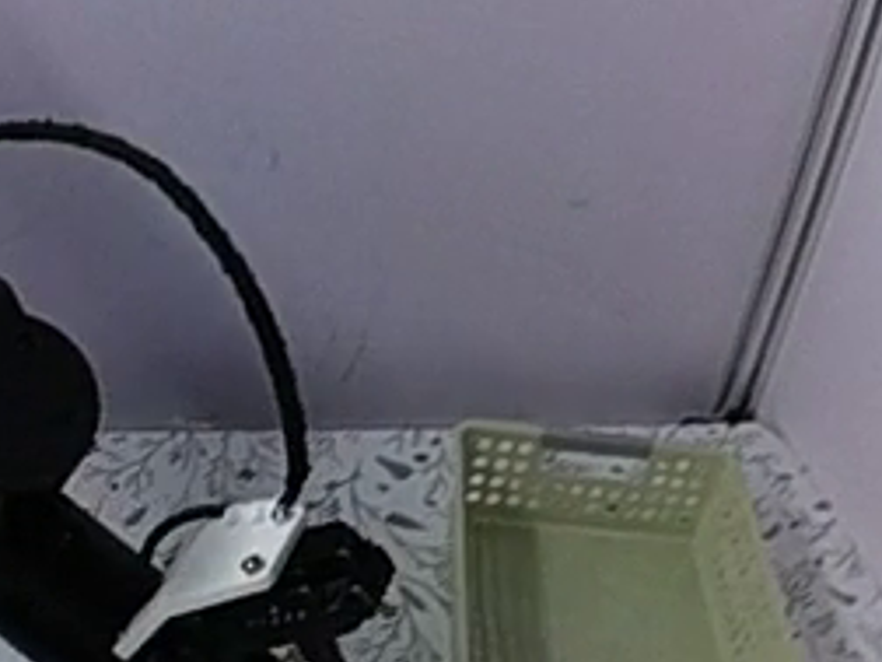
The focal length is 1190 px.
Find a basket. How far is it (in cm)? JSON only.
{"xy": [617, 590], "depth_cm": 83.7}
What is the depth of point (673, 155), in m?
0.940
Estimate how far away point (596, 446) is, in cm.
85.5
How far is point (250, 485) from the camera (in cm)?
86.4
